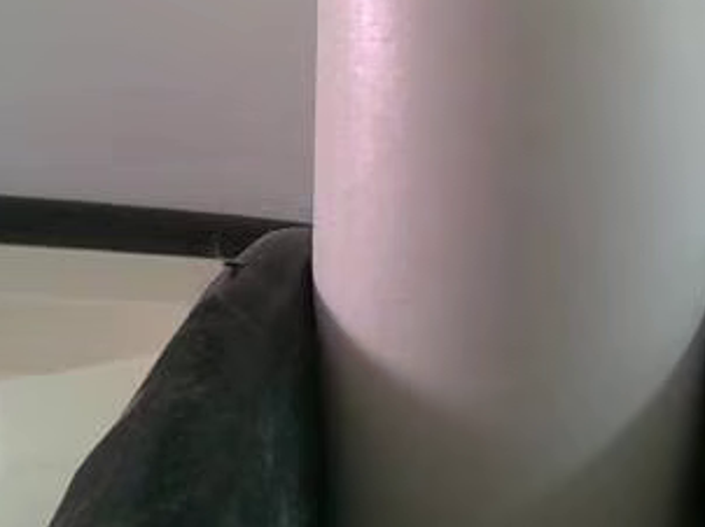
What's the camera's distance to the spot at (x=689, y=383)? (in centimeters) Spell it out.
seven centimetres

Say the depth of the spot at (x=570, y=402). (in centimeters) Spell it out.
seven centimetres

What depth does the camera see the spot at (x=563, y=336) at? (in centimeters) Spell it out.
seven centimetres

Tell me the distance between the camera and the spot at (x=570, y=12). (in centimeters) Spell it out.
six centimetres

distance from camera to the spot at (x=510, y=250)? (in centimeters) Spell it out.
seven centimetres

If I'm looking through this camera, how far away is the spot at (x=337, y=101)? (in centimeters) Spell it out.
seven centimetres

